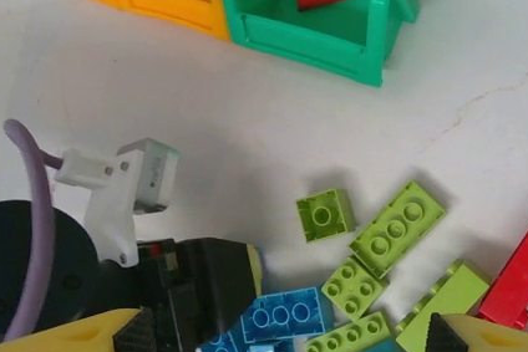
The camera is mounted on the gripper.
Looking from the camera, where would a wedge on the lime brick at column 351, row 286 stop it from drifting sideways into the lime green lego at column 453, row 295, left or right? right
Which way should the lime green lego at column 453, row 295 slide to get farther from the centre of the photo, right or left? right
